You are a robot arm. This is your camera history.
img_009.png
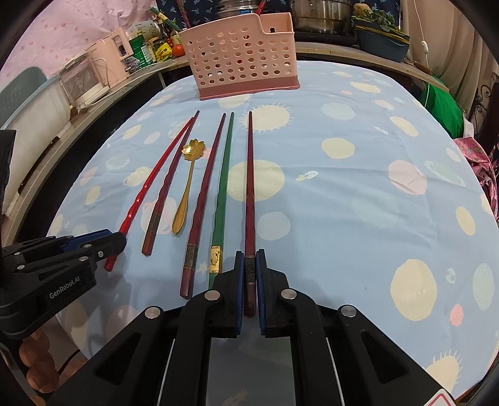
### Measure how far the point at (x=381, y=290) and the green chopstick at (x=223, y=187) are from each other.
~15.1 cm.

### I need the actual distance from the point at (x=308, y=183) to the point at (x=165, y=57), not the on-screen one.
~103.7 cm.

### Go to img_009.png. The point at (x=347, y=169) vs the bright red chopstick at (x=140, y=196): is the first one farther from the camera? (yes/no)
No.

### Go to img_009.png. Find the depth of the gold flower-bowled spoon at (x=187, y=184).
~18.3 cm.

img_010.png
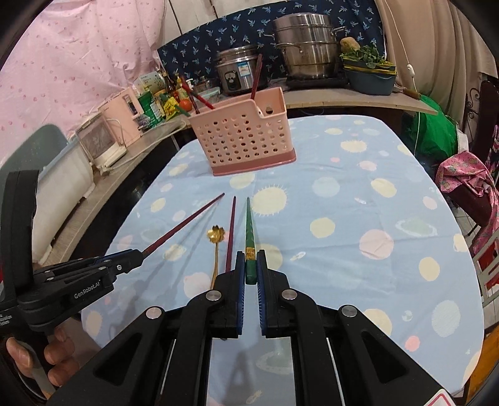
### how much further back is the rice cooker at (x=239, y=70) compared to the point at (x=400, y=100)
~26.6 cm.

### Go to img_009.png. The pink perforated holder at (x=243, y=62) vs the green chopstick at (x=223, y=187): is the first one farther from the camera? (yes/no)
Yes.

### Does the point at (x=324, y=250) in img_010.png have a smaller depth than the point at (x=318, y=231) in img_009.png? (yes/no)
No.

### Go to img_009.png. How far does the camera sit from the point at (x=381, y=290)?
~9.8 cm.

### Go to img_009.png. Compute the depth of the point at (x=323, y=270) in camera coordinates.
~11.5 cm.

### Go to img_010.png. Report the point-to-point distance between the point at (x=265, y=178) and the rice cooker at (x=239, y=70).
~73.0 cm.

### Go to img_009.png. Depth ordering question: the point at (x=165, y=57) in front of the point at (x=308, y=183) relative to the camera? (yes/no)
No.

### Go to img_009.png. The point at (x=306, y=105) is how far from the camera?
~23.5 cm.

